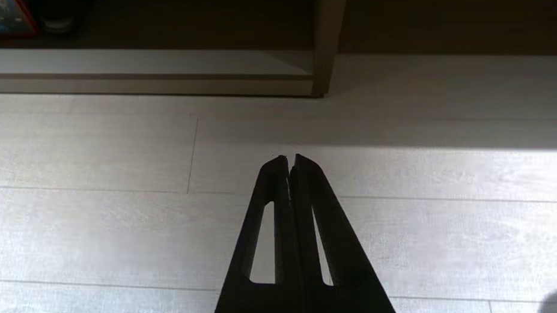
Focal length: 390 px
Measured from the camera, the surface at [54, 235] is 29 inches away.
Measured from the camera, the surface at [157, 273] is 28 inches away.
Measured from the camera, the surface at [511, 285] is 28 inches away.
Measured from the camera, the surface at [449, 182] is 32 inches away.
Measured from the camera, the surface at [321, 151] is 33 inches away.
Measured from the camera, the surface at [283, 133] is 34 inches away.
